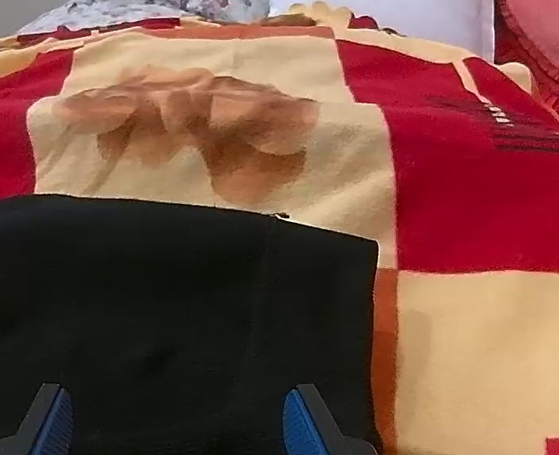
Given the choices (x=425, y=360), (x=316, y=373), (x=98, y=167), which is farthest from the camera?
(x=98, y=167)

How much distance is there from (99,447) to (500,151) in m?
0.271

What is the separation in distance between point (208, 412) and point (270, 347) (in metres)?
0.038

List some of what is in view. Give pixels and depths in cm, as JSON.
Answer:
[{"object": "pants", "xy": [135, 329], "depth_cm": 19.2}]

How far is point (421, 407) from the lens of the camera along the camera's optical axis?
21.4cm

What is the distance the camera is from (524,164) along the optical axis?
10.93 inches

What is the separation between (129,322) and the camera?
194 mm

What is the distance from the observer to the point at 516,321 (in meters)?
0.244

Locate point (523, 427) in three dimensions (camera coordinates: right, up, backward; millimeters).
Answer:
(125, -91, -204)

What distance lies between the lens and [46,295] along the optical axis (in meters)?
0.199

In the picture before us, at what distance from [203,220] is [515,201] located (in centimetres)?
18.8

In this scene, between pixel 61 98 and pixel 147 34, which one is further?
pixel 147 34

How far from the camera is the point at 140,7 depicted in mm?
855

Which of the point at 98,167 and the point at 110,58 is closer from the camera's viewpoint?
the point at 98,167

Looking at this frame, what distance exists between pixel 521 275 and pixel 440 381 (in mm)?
84

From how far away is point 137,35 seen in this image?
454 mm

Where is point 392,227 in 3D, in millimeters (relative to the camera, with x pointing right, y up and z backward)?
(66, 1, -282)

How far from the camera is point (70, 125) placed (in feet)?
1.049
